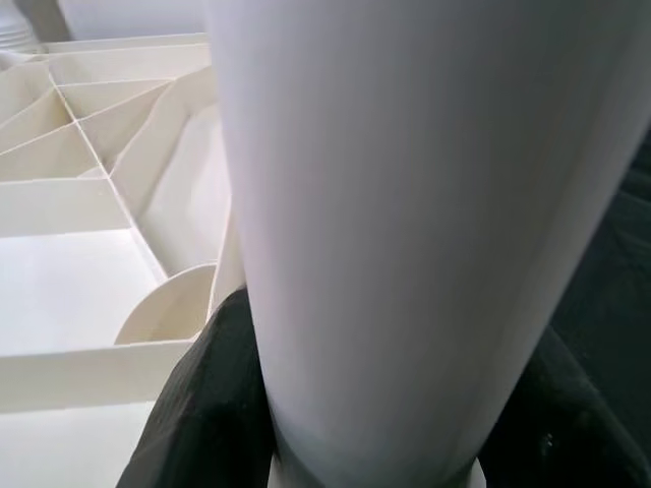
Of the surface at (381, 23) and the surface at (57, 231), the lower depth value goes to the surface at (381, 23).
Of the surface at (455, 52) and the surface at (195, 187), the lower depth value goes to the surface at (455, 52).
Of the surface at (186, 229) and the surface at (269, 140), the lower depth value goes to the surface at (269, 140).
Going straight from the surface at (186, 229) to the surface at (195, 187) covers 5cm.
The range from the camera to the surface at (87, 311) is 18cm.
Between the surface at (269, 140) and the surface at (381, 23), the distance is 2cm.
